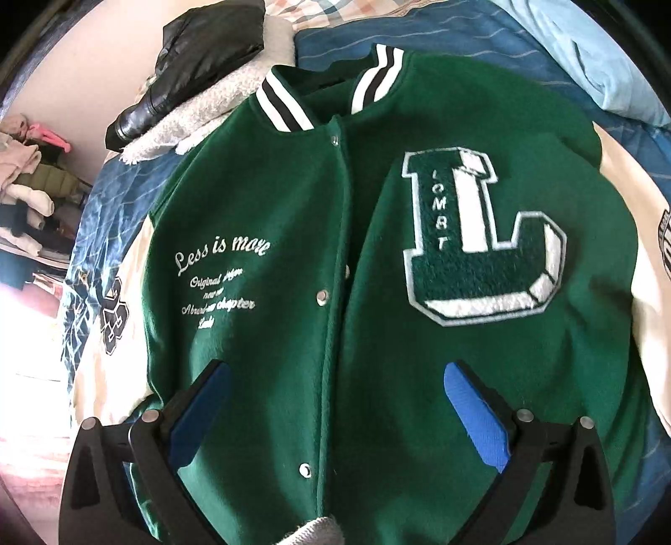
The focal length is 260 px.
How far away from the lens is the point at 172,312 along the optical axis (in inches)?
8.15

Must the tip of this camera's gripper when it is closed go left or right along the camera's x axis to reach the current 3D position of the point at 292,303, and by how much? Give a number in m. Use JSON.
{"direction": "left", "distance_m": 0.028}

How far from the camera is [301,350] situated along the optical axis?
0.16m

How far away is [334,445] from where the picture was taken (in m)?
0.14

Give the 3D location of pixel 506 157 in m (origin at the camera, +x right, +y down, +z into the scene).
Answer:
(0.121, -0.089, 0.135)

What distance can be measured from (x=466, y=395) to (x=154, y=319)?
24.3 centimetres

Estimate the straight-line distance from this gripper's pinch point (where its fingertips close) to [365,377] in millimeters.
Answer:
30

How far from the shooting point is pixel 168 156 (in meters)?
0.33

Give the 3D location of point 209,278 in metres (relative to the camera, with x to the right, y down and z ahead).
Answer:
(-0.109, -0.005, 0.207)

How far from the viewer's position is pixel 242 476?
0.475 feet

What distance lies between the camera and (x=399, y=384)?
0.14 meters

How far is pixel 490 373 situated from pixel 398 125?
0.630ft

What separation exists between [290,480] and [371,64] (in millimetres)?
379

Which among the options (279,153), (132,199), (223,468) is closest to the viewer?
(223,468)

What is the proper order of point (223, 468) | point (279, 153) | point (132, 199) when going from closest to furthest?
point (223, 468) → point (279, 153) → point (132, 199)

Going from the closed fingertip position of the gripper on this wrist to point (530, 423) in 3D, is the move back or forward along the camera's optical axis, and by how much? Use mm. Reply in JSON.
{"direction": "back", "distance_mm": 74}

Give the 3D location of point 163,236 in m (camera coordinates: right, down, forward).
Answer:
(-0.157, -0.044, 0.196)

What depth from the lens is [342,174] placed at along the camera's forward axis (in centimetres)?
17.4

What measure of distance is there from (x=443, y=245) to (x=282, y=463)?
17.8cm

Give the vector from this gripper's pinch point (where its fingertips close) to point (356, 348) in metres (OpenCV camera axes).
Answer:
(0.013, 0.003, 0.017)

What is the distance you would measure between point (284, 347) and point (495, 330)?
135 millimetres

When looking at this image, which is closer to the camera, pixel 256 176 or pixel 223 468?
pixel 223 468

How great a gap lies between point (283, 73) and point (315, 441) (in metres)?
0.34

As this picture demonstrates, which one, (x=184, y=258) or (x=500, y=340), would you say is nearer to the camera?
(x=500, y=340)

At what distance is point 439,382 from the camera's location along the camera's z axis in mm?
137

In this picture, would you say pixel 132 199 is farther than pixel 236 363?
Yes

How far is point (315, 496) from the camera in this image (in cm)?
12.5
